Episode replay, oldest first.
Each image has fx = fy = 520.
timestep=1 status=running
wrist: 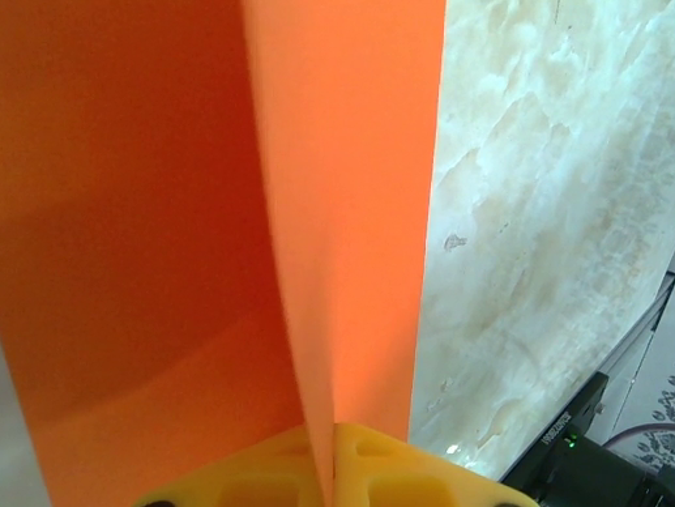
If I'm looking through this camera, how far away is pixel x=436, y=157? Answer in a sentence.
Its depth is about 0.143 m.
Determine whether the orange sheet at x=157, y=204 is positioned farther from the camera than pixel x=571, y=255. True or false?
false
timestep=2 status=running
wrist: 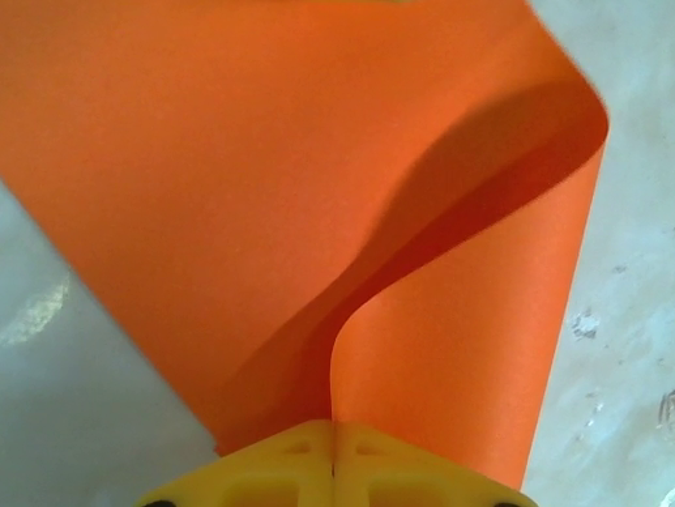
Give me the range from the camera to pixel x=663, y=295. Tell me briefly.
0.125 m.
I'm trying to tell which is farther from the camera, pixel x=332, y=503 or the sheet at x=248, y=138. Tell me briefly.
Farther: the sheet at x=248, y=138
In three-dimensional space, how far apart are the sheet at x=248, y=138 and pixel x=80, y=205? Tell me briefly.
roughly 0.029 m
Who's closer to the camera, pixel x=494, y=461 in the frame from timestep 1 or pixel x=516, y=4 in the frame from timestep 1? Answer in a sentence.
That would be pixel x=516, y=4 in the frame from timestep 1.
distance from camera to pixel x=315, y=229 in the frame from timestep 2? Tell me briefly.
Roughly 0.091 m from the viewpoint.
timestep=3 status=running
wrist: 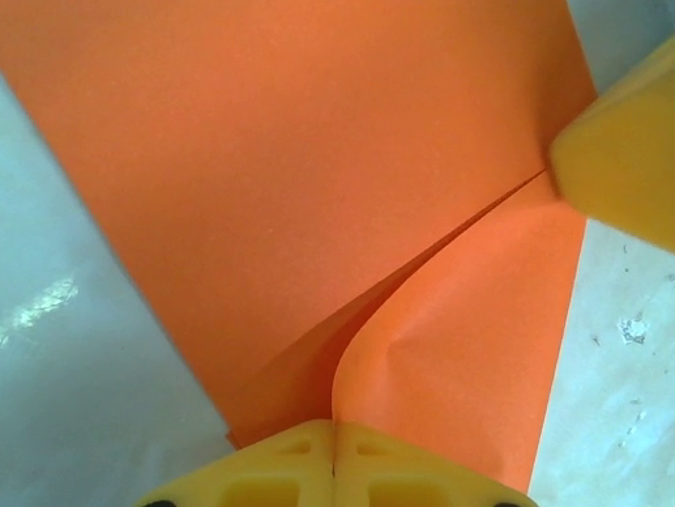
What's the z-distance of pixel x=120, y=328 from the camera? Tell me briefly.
0.081 m or so.
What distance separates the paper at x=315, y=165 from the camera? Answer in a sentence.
I'd estimate 0.088 m.
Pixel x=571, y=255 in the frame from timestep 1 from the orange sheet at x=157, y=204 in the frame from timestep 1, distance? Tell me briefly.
Looks like 0.237 m.
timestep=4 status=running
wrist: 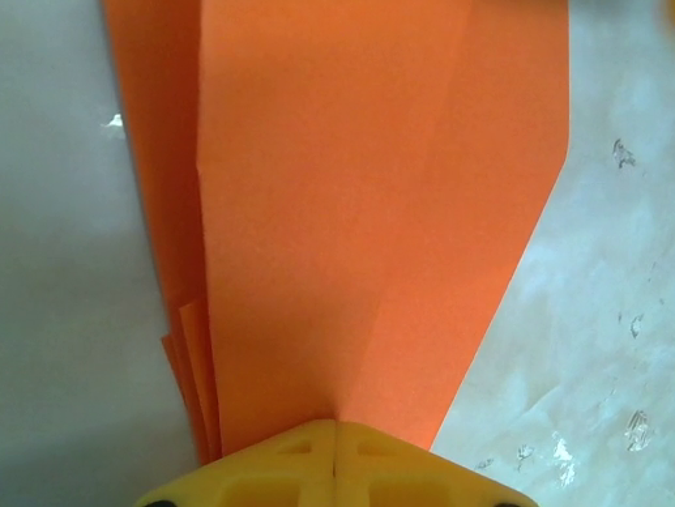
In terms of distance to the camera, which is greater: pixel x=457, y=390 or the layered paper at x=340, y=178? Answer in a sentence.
Pixel x=457, y=390 is farther.
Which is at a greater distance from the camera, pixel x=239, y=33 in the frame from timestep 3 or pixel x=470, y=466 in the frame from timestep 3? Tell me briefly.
Probably pixel x=470, y=466 in the frame from timestep 3.
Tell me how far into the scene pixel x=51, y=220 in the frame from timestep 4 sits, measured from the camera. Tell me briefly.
Roughly 0.063 m from the viewpoint.
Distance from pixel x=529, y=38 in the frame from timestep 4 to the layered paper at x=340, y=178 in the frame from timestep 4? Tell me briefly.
Around 0.054 m, point to point.
